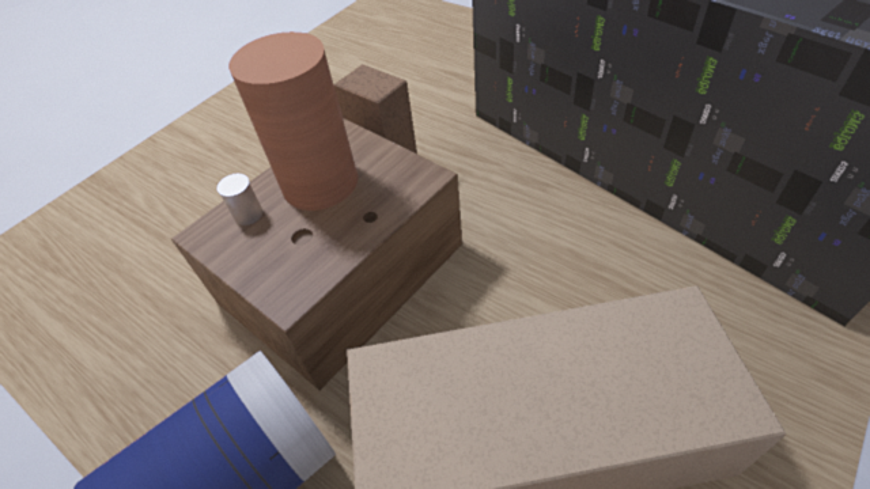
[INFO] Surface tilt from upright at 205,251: 90°
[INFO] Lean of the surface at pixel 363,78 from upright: 90°
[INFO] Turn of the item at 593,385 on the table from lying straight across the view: 9°
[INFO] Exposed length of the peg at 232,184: 2 cm
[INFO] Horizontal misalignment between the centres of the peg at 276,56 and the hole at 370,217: 4 cm
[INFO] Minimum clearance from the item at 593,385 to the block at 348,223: 2 cm
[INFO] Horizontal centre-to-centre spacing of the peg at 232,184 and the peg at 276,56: 4 cm
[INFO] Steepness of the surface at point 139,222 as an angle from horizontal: 0°
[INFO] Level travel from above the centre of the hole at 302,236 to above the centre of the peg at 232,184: 3 cm
